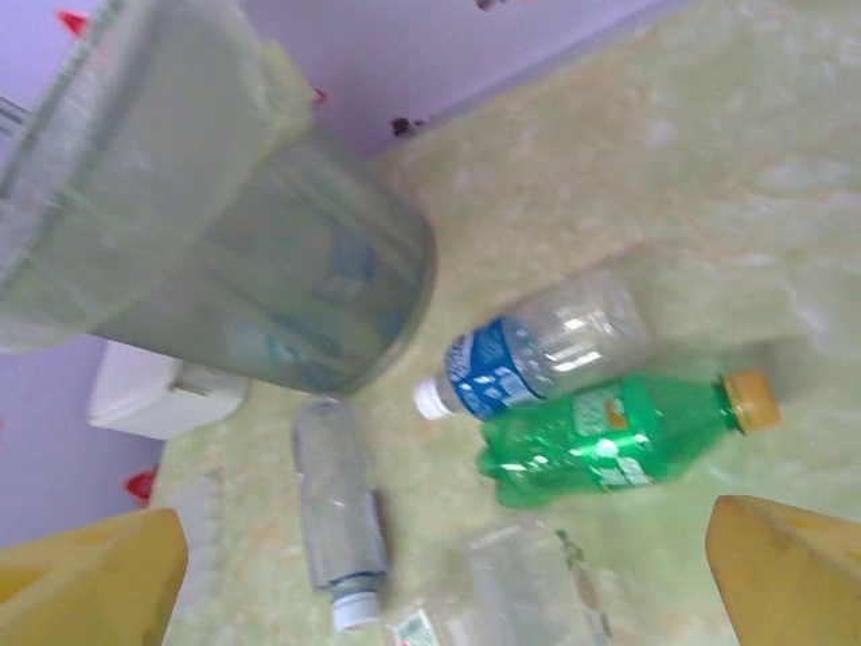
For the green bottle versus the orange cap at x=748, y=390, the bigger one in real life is the green bottle.
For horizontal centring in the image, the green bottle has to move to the left.
